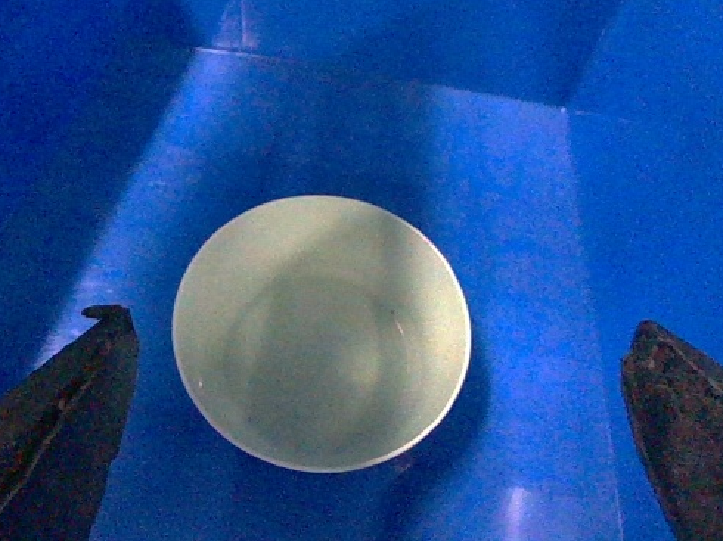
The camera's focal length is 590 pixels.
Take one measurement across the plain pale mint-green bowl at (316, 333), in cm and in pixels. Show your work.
Actual span ≈ 11.6 cm
Edges: (171, 333), (469, 333)
Apparent span = 469 − 171 = 298 px
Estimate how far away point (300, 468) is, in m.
0.20
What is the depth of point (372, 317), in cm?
28.5
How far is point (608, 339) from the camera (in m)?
0.28
